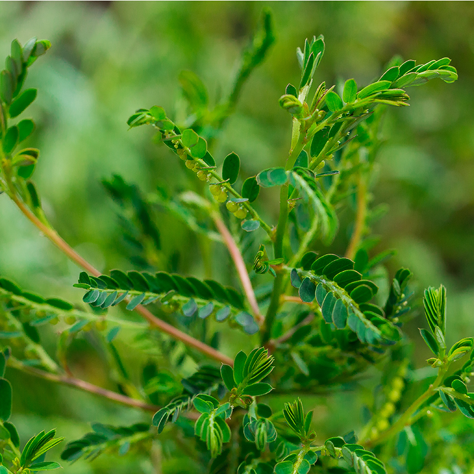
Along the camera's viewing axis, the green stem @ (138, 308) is 175 mm out.
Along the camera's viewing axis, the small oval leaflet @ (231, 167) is 161 mm out.
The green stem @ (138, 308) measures 2 mm across.
